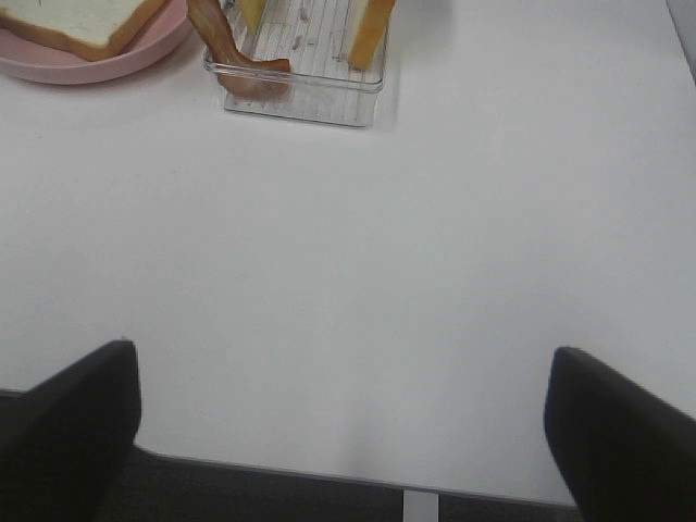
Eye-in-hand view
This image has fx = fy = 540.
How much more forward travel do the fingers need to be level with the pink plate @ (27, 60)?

36.1 centimetres

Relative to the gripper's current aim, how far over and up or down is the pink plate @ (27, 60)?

left: 24.6 centimetres, up: 5.1 centimetres

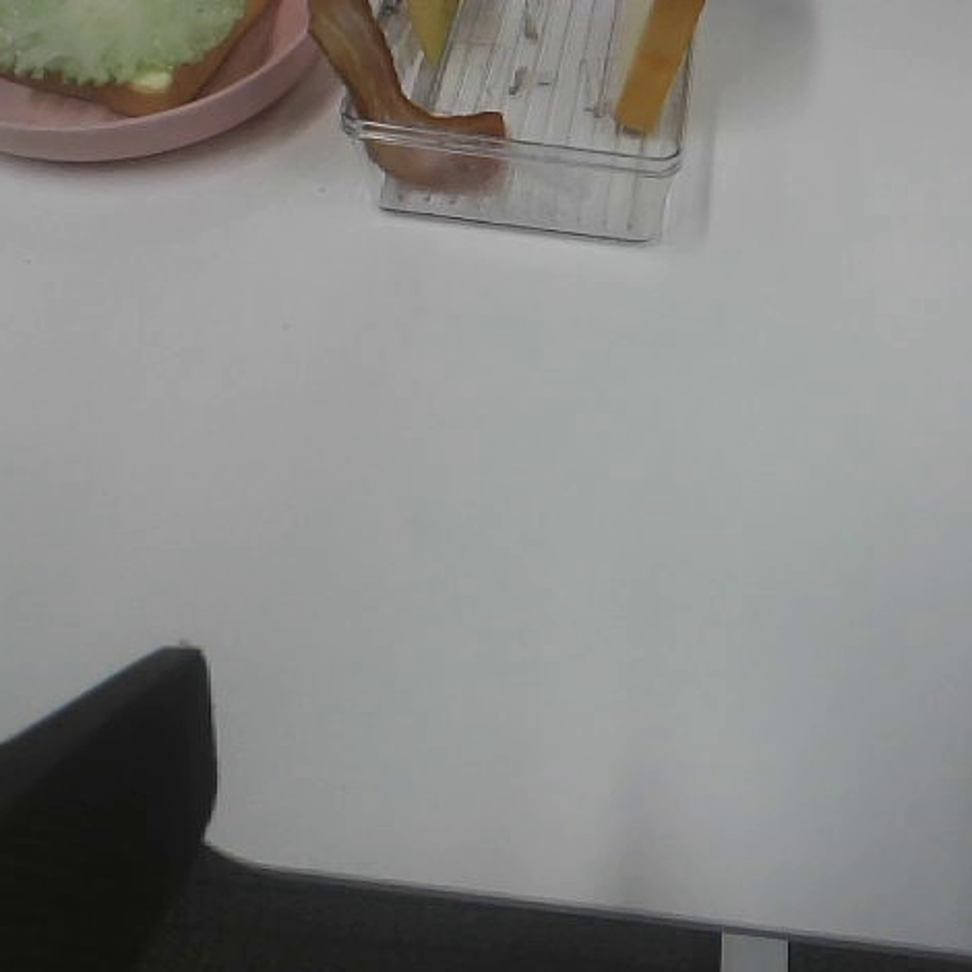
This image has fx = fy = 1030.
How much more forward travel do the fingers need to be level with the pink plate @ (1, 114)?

36.2 centimetres

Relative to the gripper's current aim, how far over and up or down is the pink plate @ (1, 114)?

left: 24.7 centimetres, up: 5.1 centimetres

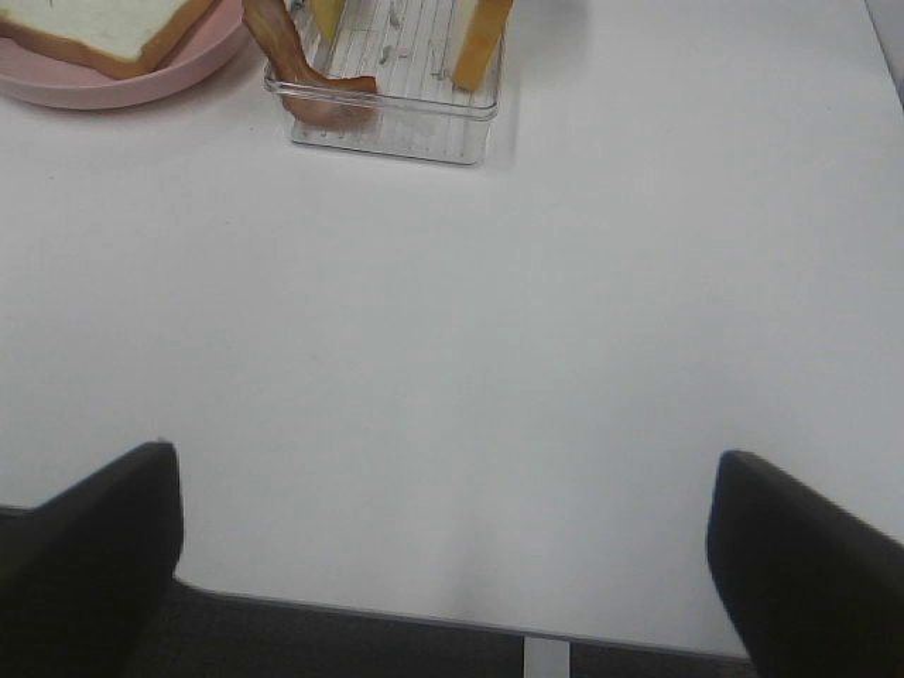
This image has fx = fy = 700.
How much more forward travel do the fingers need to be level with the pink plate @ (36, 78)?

36.1 centimetres

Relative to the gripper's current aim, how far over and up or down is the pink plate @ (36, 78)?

left: 24.6 centimetres, up: 5.1 centimetres

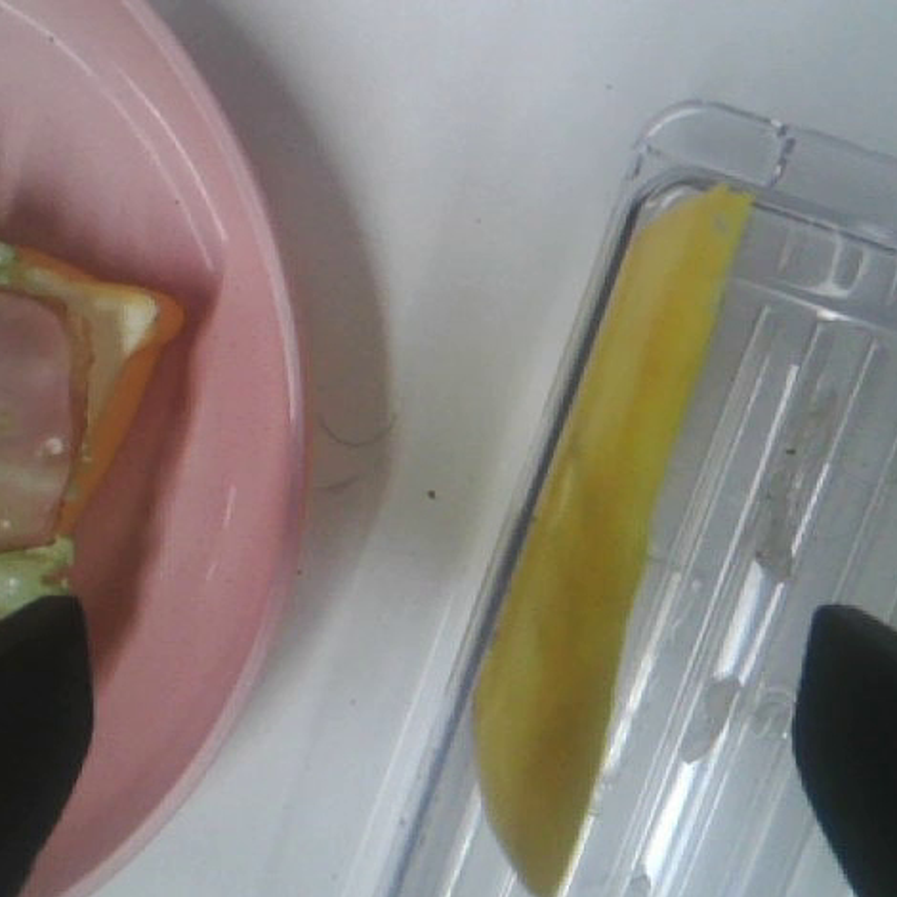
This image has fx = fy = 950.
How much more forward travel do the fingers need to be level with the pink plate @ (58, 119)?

8.5 centimetres

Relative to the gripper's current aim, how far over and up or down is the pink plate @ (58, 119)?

left: 7.1 centimetres, up: 6.1 centimetres

